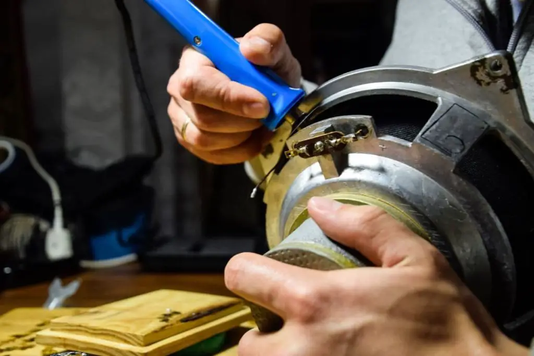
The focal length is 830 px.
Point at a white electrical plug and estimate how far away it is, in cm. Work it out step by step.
Pixel: (58, 238)
Edge pixels: (58, 204), (59, 259)
Apparent span = √((59 − 58)² + (259 − 204)²) = 55 px
Physical span ≈ 5.5 cm
Depth = focal length × physical span ÷ apparent span = 830 × 5.5 ÷ 55 = 83.0 cm
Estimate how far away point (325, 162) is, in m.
0.455
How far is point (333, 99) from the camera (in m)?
0.477
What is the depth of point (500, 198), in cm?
44.5
